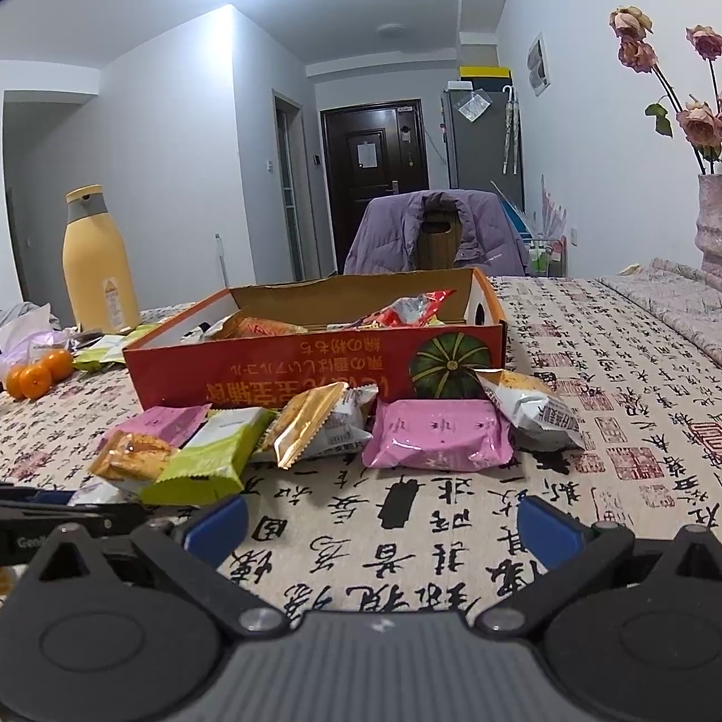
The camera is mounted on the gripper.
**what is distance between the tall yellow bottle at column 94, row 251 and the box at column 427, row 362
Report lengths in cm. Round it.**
Just about 68 centimetres.

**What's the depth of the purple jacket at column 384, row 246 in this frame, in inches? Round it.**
Estimated at 49 inches.

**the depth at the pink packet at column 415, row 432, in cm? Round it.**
Looks like 25 centimetres.

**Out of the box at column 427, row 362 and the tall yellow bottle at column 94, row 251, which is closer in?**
I'd say the box.

